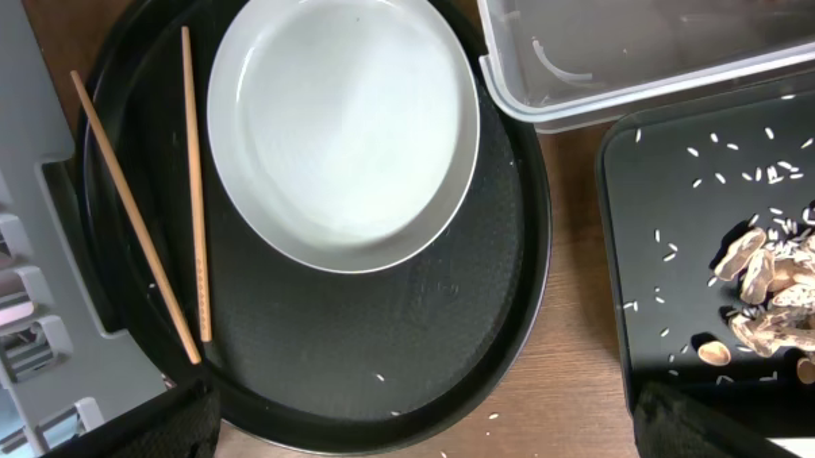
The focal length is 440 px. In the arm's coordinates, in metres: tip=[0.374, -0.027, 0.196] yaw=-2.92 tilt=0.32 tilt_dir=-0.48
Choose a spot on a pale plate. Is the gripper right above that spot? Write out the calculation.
Pale plate: at (342, 110)
Going straight down, the gripper lands at: (501, 229)
Error right in the image ≈ -0.108 m
Error up in the image ≈ 0.076 m
Image right, in the arm's axes = (cos(yaw), sin(yaw)) = (cos(-2.92), sin(-2.92)) = (-0.976, -0.220)
Image up, in the arm's axes = (-sin(yaw), cos(yaw)) = (0.220, -0.976)
Move = error right · image right + error up · image up = -0.108 · (-0.976, -0.220) + 0.076 · (0.220, -0.976) = (0.122, -0.050) m
New position = tip + move = (0.374, -0.027) + (0.122, -0.050) = (0.496, -0.077) m
Length of the move = √(0.122² + (-0.050)²) = 0.132 m
Lined up (within 0.02 m)? 0.132 ≥ 0.02, so no
